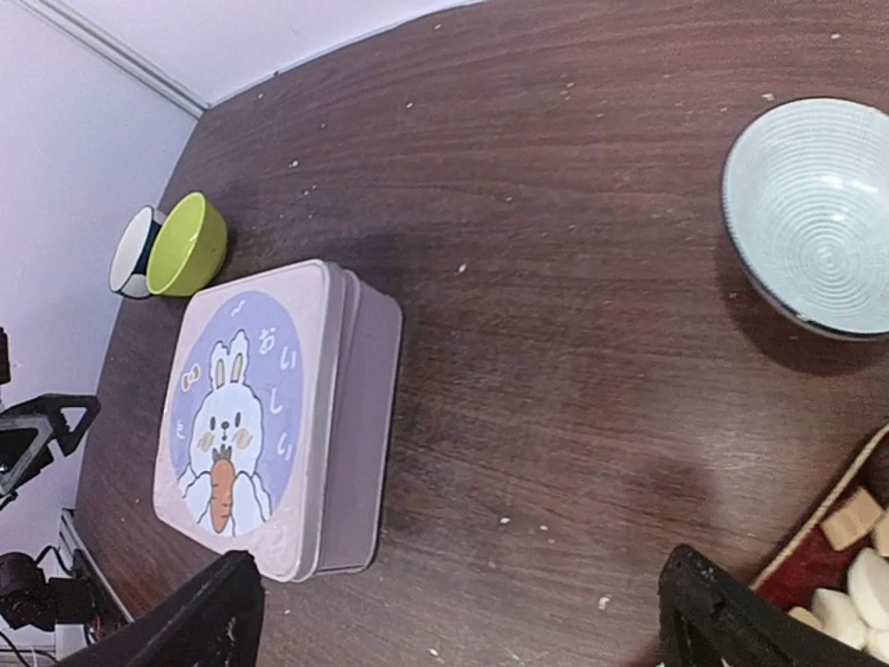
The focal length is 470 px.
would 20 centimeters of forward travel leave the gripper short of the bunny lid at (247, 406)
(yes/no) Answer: no
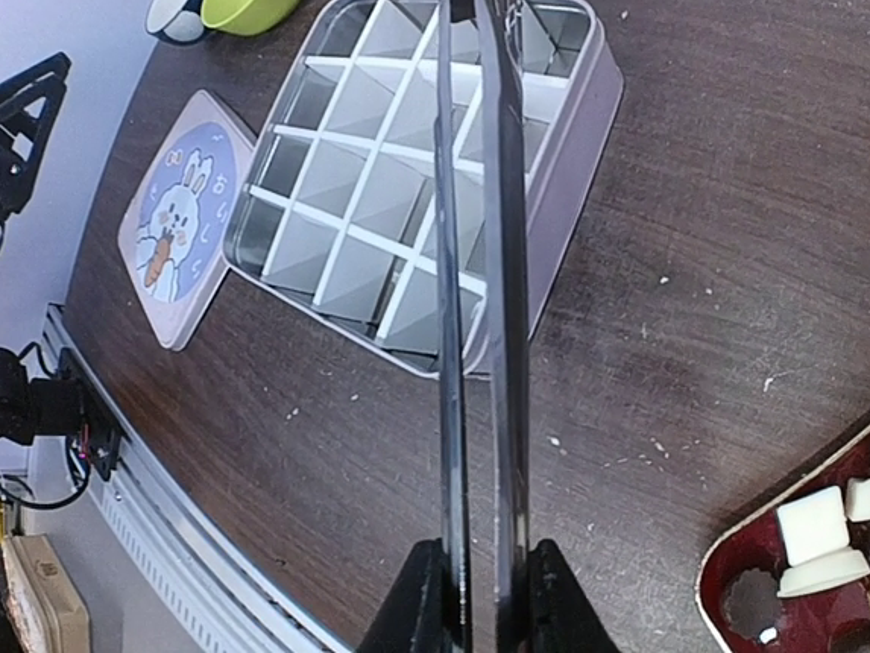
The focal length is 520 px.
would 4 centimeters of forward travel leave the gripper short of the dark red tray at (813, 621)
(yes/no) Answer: no
